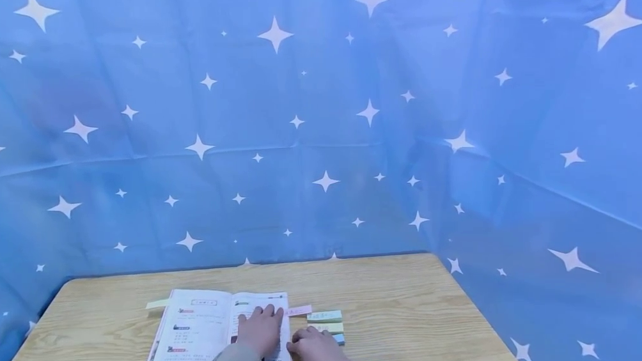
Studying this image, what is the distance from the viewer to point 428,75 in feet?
2.12

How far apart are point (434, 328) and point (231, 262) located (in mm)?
512

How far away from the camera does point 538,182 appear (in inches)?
20.02

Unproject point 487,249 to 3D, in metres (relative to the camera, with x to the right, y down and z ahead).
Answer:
(0.350, 0.164, 0.670)

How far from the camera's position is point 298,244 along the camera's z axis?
30.97 inches

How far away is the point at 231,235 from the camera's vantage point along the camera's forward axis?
75.3 centimetres

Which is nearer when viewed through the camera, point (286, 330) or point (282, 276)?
point (286, 330)

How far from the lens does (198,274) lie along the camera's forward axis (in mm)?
769

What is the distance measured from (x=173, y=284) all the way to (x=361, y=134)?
61.0 cm

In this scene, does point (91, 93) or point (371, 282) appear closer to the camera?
point (91, 93)

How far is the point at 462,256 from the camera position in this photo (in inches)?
30.32

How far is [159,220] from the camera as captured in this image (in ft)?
2.29

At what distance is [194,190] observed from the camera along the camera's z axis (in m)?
0.69

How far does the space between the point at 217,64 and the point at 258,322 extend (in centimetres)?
56.5

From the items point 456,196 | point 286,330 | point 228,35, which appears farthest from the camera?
point 456,196

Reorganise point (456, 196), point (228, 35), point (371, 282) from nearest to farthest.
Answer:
point (228, 35) < point (456, 196) < point (371, 282)

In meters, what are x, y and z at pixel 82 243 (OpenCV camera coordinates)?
(-0.577, 0.170, 0.670)

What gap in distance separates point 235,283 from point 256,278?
0.06 m

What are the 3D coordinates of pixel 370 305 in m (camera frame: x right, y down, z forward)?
(0.113, 0.323, 0.699)

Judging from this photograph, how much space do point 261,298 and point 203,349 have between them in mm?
171

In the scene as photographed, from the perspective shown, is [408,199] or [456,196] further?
[408,199]

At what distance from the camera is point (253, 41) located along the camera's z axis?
0.56m

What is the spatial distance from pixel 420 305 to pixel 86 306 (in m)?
0.78
